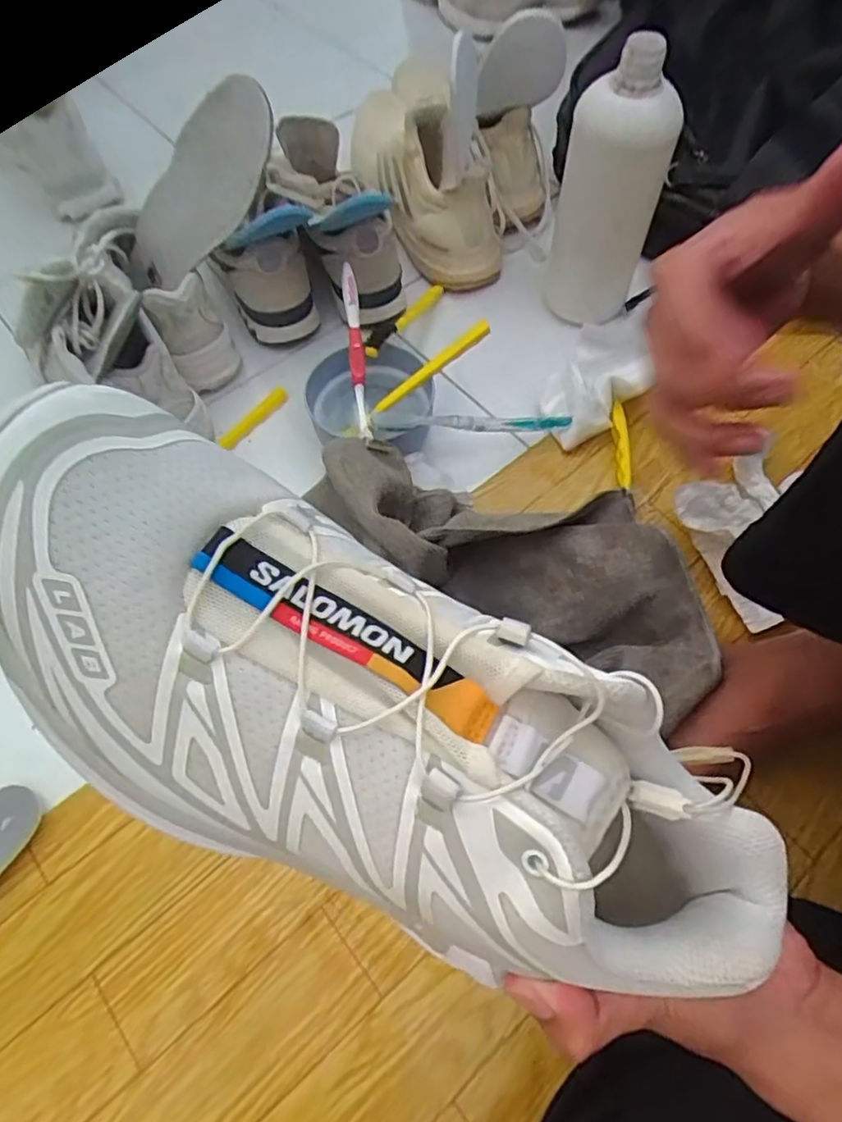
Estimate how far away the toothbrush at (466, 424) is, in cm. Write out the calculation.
Opposite edges: (385, 424), (569, 426)
Actual size across the view ≈ 15.9 cm
Apparent size = sqrt((569 - 385)^2 + (426 - 424)^2) = 184 px
Focal length ≈ 640 px
Distance from the camera = focal length * actual size / apparent size = 640 * 15.9 / 184 = 55.3 cm
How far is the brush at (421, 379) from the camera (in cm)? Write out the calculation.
Opposite edges: (370, 415), (489, 324)
Actual size across the view ≈ 12.8 cm
Apparent size = sqrt((489 - 370)^2 + (415 - 324)^2) = 150 px
Distance from the camera = focal length * actual size / apparent size = 640 * 12.8 / 150 = 54.6 cm
